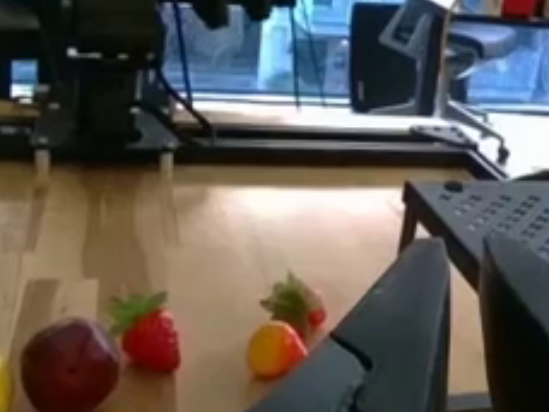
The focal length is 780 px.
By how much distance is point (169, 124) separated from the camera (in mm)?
796

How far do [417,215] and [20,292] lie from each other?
28.3cm

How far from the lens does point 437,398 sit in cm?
7.1

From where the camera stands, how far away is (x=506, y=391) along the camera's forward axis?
0.289 feet

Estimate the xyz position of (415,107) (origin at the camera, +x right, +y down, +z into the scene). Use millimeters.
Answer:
(576, -400, 3112)

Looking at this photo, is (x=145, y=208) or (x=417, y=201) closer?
(x=417, y=201)

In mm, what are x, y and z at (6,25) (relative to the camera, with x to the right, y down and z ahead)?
(-330, -227, 1019)

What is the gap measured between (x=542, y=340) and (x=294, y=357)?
0.39m

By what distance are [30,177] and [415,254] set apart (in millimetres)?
660

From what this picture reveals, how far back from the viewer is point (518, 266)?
0.301ft

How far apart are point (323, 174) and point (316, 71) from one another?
111.48 inches

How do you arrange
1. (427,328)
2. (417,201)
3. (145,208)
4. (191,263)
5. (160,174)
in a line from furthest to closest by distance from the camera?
(160,174) > (145,208) > (191,263) > (417,201) > (427,328)

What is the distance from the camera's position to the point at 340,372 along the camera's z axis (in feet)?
0.23

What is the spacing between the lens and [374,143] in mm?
834

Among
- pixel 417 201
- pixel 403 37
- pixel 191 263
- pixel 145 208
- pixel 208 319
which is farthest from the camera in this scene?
pixel 403 37

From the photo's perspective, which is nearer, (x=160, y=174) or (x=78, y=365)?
(x=78, y=365)

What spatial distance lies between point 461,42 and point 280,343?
291.5cm

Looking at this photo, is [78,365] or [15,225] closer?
[78,365]

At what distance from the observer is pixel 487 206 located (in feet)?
1.17

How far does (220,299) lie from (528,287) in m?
0.46

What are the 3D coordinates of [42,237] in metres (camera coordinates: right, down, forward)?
(-0.166, 0.021, 0.610)

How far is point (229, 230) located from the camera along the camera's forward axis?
0.65 m

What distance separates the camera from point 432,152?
0.82 meters
